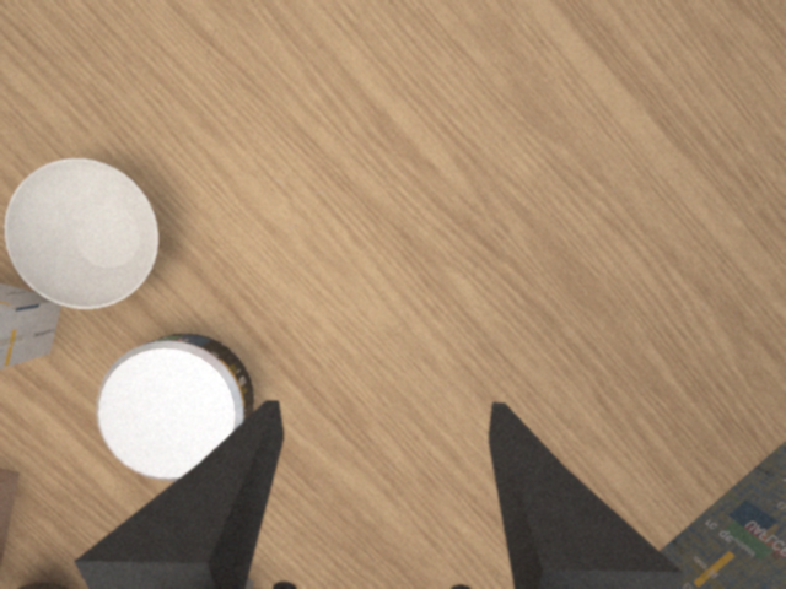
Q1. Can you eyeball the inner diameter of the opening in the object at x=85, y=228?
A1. Approx. 8.3 cm.

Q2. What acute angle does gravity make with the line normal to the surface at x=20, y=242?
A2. Approx. 60°.

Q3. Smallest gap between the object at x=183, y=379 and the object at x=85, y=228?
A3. Approx. 2.8 cm.

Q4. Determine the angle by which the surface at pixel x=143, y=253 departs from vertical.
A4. Approx. 48°.

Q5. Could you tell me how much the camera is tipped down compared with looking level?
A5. Approx. 84°.

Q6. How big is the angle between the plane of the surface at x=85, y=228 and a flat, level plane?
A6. Approx. 0°.

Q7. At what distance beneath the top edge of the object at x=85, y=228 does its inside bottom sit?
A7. Approx. 2.6 cm.

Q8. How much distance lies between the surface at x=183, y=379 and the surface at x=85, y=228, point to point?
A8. Approx. 11.6 cm.

